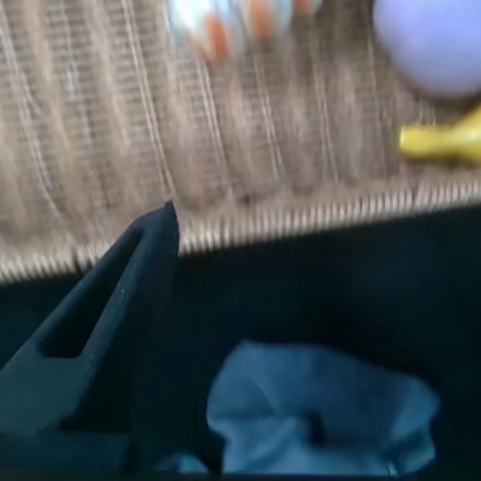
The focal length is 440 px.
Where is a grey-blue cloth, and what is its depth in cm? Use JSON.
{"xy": [314, 413], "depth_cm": 20.2}
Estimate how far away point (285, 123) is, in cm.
22.0
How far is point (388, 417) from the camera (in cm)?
21.6
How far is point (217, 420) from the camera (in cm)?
21.6
